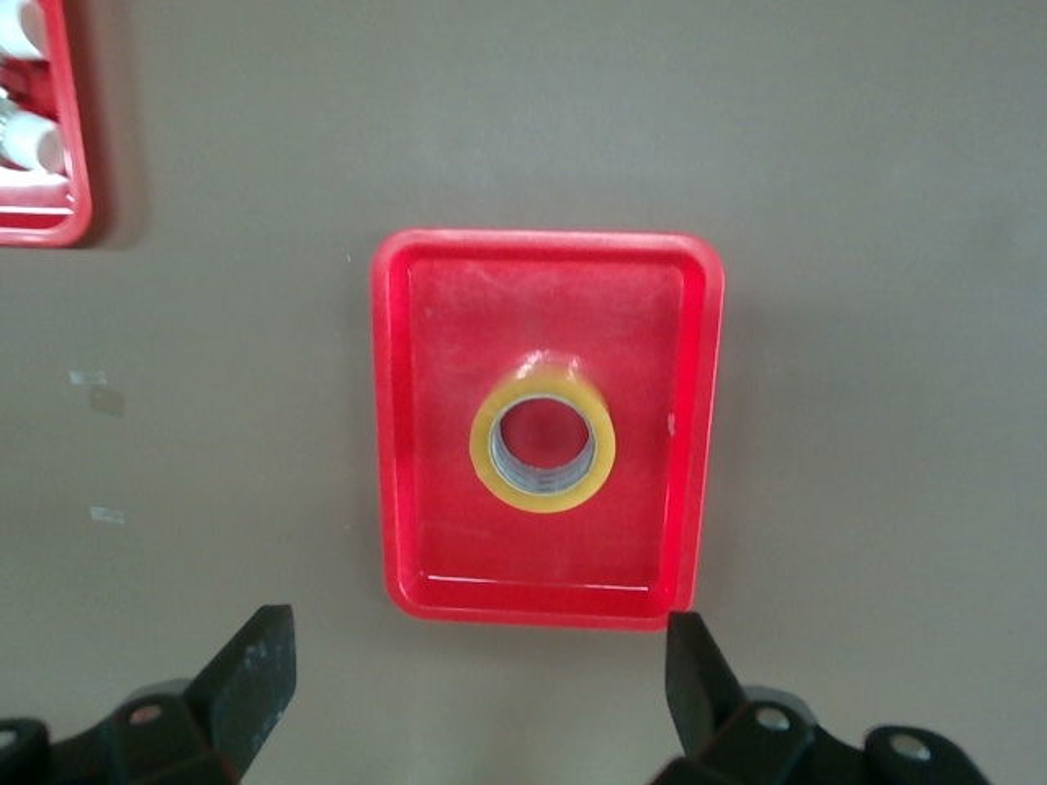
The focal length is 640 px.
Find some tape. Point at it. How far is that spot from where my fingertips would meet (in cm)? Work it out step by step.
Where the fingertips would meet: at (485, 625), depth ~ 16.4 cm
Tape: at (532, 489), depth ~ 50.4 cm
Forward = object depth - fingertip depth = 50.4 - 16.4 = 34.0 cm
Right of the fingertips ~ 1.5 cm
Down from the fingertips ~ 1.6 cm
Distance = sqrt(forward**2 + right**2 + down**2) = sqrt(34.0**2 + 1.5**2 + 1.6**2) = 34.1 cm
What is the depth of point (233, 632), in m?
0.61
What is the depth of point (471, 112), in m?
0.47
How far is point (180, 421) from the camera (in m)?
0.56
